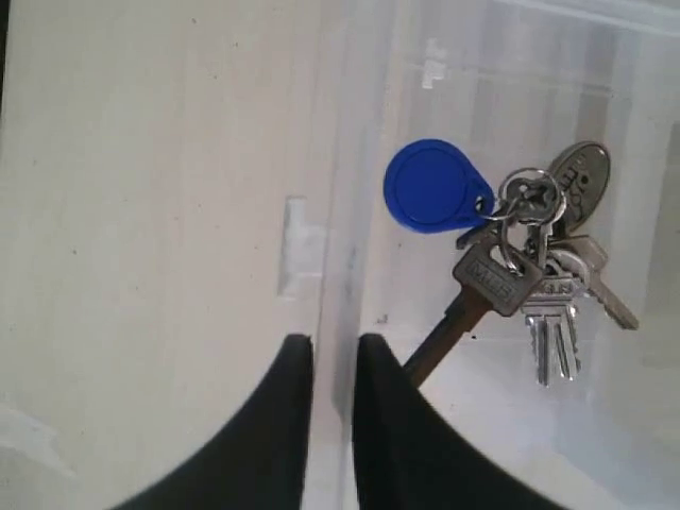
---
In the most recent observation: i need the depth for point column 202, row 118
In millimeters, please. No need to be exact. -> 299 millimeters
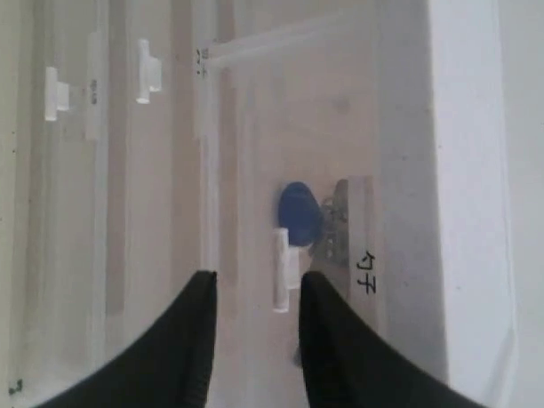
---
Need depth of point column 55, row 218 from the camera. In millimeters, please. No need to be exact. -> 276 millimeters
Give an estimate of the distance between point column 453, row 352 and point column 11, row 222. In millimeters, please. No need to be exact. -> 238 millimeters
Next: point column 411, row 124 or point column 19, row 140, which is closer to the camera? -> Point column 411, row 124
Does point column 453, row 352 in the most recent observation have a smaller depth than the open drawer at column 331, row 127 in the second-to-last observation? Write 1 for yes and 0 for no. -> 1
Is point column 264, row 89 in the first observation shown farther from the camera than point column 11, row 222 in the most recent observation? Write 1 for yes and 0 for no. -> 1
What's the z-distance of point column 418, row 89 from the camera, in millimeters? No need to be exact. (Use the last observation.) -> 144 millimeters
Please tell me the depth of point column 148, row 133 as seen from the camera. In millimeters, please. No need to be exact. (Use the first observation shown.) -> 291 millimeters
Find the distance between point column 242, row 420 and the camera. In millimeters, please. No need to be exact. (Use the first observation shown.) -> 81 millimeters
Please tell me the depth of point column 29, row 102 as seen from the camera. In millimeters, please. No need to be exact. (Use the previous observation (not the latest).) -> 271 millimeters
